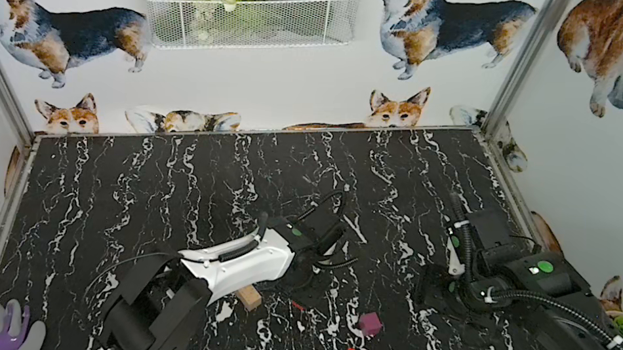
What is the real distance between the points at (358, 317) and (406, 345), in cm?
9.6
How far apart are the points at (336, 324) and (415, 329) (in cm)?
14.7
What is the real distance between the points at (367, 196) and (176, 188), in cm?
43.8
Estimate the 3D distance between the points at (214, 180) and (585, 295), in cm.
76.9
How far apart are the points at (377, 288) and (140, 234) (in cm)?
50.2
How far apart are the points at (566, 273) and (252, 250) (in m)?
0.354
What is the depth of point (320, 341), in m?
0.901
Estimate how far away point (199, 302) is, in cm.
51.9
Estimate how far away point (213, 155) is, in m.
1.202
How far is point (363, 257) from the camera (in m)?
1.012
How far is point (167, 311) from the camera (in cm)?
53.0
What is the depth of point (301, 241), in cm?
69.7
